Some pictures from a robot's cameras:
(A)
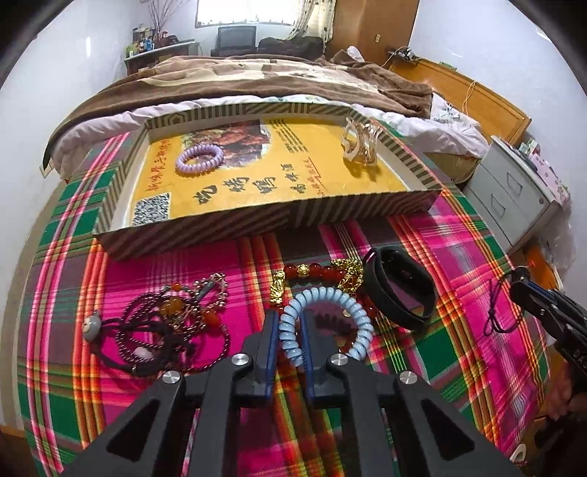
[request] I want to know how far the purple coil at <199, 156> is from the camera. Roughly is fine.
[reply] 22 cm
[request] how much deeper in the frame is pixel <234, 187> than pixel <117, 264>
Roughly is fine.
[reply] 6 cm
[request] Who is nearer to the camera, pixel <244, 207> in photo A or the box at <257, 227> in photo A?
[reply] pixel <244, 207> in photo A
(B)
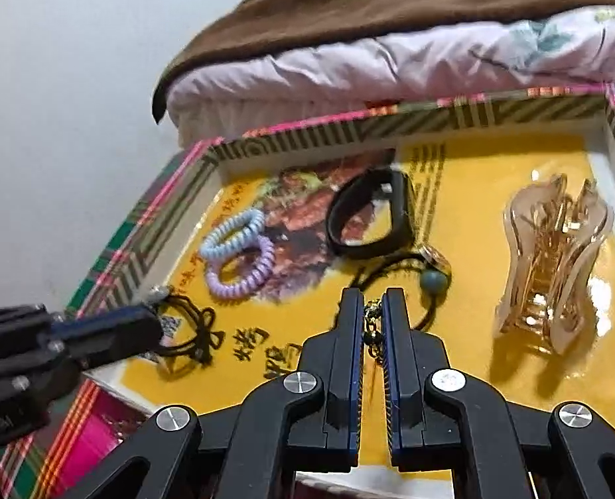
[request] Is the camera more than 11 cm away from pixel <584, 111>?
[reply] yes
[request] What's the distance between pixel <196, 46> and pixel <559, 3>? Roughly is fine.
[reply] 72 cm
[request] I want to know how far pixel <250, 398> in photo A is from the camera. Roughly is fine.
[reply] 7 cm
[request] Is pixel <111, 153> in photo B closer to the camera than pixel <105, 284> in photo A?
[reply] no
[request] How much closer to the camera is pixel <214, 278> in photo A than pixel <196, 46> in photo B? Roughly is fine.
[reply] 66 cm
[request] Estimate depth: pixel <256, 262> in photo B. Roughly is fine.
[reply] 28 cm
